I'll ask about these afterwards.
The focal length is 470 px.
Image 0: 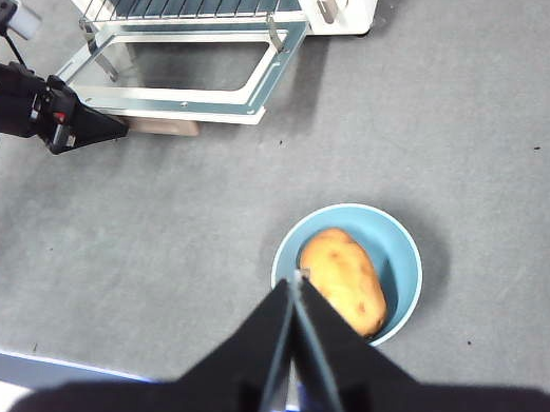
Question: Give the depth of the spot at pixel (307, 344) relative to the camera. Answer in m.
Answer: 0.098m

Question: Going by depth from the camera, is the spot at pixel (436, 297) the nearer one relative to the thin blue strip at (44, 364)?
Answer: yes

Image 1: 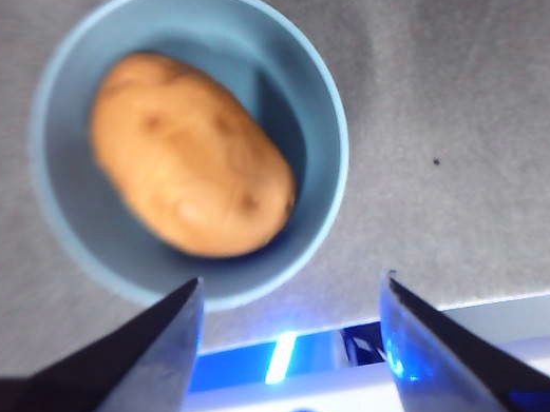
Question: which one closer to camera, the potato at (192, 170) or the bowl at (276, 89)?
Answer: the potato

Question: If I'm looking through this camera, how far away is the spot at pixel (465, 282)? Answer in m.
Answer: 0.230m

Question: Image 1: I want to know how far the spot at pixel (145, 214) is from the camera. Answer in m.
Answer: 0.186m

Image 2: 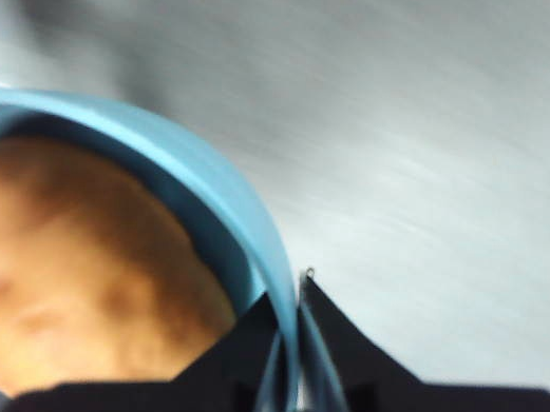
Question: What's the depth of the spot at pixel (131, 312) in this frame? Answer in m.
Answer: 0.123m

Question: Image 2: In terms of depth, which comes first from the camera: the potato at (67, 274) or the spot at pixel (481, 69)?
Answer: the potato at (67, 274)

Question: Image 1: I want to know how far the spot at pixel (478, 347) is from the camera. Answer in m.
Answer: 0.076m

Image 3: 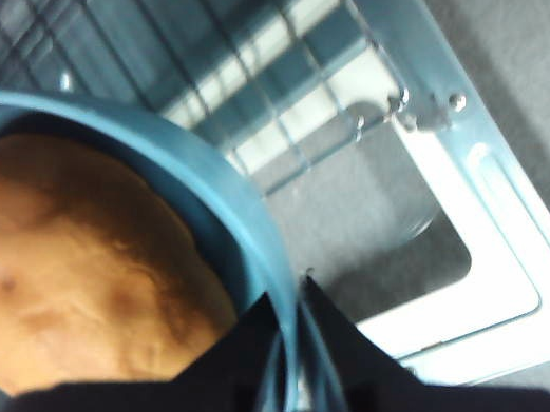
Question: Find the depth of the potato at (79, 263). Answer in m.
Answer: 0.124m

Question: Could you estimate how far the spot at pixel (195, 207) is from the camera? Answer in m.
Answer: 0.144m

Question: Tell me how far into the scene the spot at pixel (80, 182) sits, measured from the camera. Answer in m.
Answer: 0.131m

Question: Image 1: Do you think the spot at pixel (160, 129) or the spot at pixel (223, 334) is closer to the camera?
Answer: the spot at pixel (160, 129)

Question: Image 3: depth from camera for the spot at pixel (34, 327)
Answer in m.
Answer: 0.122m

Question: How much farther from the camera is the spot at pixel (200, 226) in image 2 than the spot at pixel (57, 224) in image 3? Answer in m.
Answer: 0.022m

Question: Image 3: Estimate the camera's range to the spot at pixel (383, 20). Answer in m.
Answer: 0.188m

